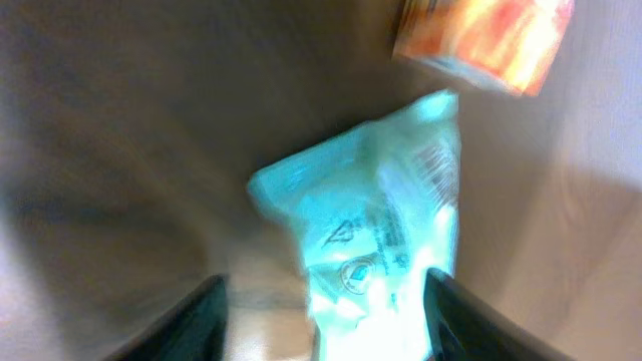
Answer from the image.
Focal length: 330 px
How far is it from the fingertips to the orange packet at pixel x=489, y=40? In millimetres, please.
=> ~90 millimetres
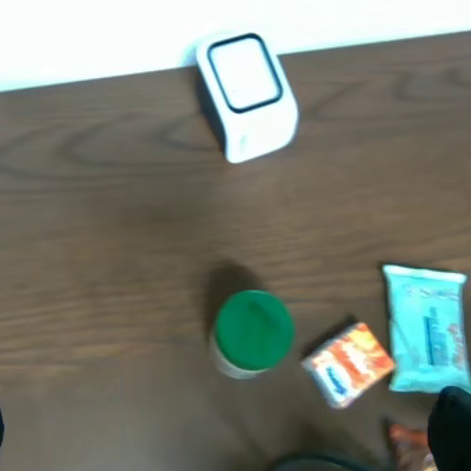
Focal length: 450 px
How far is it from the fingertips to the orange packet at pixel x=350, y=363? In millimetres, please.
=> ~371 millimetres
